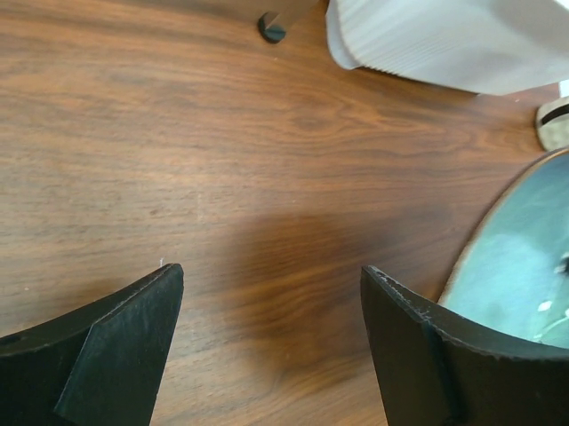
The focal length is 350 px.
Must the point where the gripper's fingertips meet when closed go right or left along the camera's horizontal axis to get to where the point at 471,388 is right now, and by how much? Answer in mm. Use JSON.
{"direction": "right", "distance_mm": 41}

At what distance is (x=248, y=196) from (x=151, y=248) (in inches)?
3.09

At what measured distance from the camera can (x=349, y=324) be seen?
12.09 inches

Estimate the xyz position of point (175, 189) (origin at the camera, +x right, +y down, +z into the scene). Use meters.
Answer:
(-0.076, -0.018, 0.229)

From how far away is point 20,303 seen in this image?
179 mm

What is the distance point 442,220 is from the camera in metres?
0.398

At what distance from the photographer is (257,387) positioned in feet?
0.829

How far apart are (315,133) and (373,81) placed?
103 millimetres

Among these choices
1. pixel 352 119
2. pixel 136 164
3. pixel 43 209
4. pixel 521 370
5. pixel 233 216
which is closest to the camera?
pixel 521 370

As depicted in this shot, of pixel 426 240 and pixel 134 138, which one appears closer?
pixel 134 138

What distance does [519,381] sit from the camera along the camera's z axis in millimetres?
50

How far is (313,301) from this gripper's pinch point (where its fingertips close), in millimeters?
149

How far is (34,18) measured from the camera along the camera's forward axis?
0.627ft

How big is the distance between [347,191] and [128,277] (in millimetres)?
194

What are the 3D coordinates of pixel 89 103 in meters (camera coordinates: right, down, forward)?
(-0.119, -0.067, 0.204)

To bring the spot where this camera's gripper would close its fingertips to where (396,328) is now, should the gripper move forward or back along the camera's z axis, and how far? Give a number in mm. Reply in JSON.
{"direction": "back", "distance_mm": 47}

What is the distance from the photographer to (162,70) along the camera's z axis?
229mm

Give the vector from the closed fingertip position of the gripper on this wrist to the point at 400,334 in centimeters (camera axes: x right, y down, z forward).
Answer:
(4.0, 0.9, -5.0)

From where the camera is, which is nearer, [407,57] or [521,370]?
[521,370]

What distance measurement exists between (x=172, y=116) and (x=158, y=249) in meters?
0.089

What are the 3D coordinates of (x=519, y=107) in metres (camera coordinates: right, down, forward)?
(0.360, -0.170, 0.538)

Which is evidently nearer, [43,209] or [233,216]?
[43,209]

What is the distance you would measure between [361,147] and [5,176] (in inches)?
10.56

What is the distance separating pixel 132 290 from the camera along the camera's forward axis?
10.8cm

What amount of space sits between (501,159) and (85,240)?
0.522 m

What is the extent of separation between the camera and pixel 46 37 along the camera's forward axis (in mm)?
194

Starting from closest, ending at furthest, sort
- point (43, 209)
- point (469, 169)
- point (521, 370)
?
1. point (521, 370)
2. point (43, 209)
3. point (469, 169)
